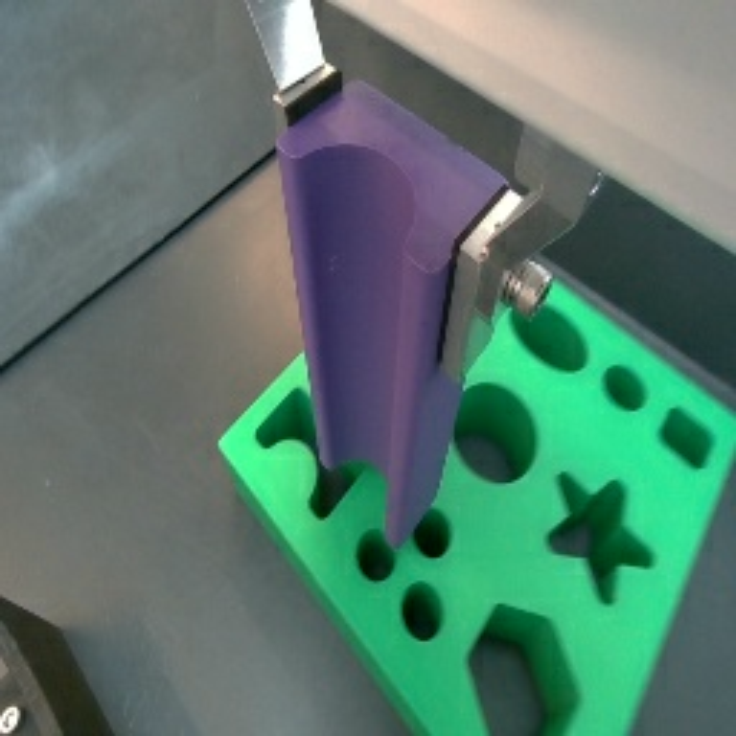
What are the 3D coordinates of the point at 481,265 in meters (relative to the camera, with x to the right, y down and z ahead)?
(0.027, -0.017, 0.100)

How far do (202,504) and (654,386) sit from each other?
29.2cm

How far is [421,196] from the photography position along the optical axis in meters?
0.11

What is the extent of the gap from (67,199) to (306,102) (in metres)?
0.34

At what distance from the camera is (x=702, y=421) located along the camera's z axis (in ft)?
0.87

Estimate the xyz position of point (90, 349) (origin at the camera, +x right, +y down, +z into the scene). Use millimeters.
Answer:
(-214, -11, 353)

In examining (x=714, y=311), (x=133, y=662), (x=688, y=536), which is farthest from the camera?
(x=714, y=311)

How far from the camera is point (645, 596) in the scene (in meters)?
0.22

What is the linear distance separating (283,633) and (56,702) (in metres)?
0.11

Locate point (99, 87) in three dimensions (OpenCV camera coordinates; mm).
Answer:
(-222, -180, 379)

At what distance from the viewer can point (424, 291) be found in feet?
0.34

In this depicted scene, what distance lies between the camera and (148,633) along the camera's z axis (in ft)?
0.86

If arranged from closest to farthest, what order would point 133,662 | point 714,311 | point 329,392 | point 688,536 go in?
1. point 329,392
2. point 688,536
3. point 133,662
4. point 714,311

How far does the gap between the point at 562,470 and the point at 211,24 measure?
426 mm

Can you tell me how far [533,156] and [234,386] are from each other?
11.05 inches

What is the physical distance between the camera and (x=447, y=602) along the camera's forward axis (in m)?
0.22

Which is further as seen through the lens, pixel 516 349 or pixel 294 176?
pixel 516 349

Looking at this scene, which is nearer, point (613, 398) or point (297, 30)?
point (297, 30)

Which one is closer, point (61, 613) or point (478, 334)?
point (478, 334)

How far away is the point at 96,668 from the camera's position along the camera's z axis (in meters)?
0.25

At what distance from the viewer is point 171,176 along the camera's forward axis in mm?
408

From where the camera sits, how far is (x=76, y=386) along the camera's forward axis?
1.107ft

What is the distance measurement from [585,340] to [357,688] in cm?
21.3
